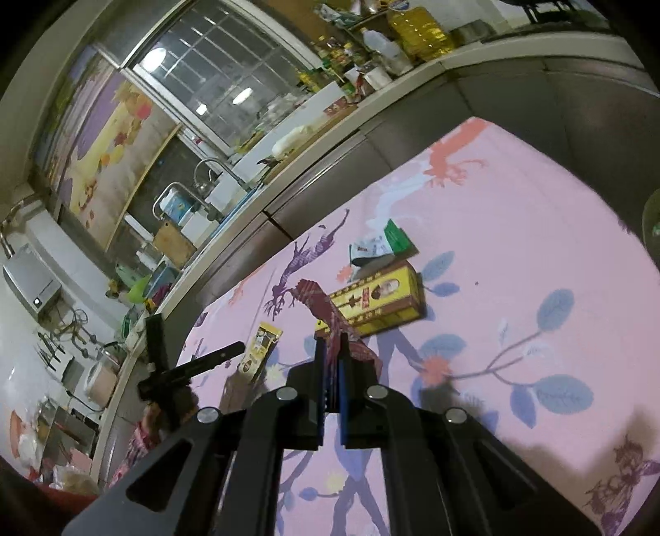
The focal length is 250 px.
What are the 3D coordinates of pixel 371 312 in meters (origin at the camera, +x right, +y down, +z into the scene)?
(0.041, 0.032, 0.252)

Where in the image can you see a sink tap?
(232, 175)

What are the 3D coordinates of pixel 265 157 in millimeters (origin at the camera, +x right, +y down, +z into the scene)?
(-325, -604, 1108)

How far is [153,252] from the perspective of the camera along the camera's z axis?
141.6 cm

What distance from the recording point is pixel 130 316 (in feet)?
4.596

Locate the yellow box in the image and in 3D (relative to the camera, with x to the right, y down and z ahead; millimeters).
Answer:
(380, 303), at (49, 23, 251)

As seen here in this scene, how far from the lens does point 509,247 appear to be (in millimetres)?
197

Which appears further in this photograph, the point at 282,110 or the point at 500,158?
the point at 282,110

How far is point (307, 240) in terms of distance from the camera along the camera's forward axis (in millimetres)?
560

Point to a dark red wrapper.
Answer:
[325,309]

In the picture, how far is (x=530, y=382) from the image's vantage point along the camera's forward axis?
12.5cm

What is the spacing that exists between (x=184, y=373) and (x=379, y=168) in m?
0.722

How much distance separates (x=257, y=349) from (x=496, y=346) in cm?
35.1

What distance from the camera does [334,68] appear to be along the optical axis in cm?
92.5

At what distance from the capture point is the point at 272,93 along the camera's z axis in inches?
41.58

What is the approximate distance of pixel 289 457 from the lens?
0.222 metres

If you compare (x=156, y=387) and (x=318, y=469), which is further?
(x=156, y=387)

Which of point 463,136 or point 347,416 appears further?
point 463,136

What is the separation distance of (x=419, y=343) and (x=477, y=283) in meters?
0.078

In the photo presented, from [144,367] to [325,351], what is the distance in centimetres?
154.5
